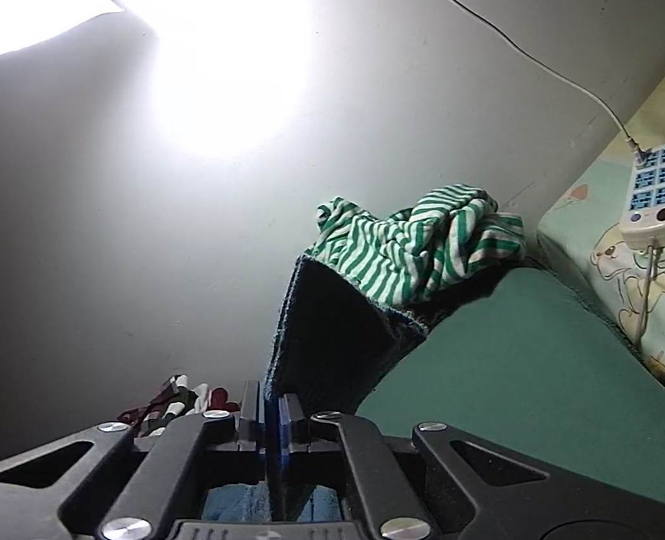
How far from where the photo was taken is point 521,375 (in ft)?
1.200

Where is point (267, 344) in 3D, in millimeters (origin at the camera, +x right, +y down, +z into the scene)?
(-107, 124, 773)

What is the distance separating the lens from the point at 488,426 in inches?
13.87

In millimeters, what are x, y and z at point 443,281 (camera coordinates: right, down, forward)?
(117, 11, 492)

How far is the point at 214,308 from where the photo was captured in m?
0.748

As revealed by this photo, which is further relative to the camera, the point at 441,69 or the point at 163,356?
the point at 163,356

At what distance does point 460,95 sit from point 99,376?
775 mm

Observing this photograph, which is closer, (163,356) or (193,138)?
(193,138)

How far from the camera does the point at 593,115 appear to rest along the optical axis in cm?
70.0

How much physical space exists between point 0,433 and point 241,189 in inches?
29.13

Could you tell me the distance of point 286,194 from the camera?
705 millimetres

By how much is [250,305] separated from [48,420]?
0.491 meters

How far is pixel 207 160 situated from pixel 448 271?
1.311 feet

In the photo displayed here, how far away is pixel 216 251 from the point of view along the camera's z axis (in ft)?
2.368

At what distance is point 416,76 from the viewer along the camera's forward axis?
0.666 metres

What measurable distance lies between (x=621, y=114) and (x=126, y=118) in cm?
83.3

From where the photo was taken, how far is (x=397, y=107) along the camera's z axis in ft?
2.227

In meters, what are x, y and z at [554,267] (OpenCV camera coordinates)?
(0.344, -0.004, 0.676)

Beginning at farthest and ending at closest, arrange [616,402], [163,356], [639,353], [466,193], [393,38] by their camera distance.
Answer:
[163,356], [393,38], [466,193], [639,353], [616,402]

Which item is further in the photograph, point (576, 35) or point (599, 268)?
point (576, 35)

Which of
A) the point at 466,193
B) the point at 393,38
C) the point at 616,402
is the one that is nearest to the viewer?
the point at 616,402

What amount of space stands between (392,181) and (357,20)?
251 millimetres

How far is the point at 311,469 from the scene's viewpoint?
3.65 inches
